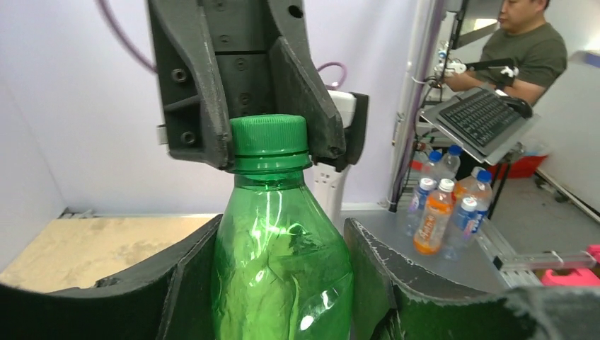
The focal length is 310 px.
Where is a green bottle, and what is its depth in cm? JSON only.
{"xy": [281, 287], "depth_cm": 9.7}
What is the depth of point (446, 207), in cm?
73.4
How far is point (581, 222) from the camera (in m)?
2.247
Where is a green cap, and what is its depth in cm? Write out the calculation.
Pixel: (269, 134)
Edge pixels: (268, 115), (272, 172)
Size in pixels = sqrt((272 - 268)^2 + (172 - 115)^2) = 57 px
True size ≈ 1.9 cm
Distance = focal length * true size / size in pixels = 310 * 1.9 / 57 = 10.3 cm
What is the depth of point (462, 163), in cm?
88.7
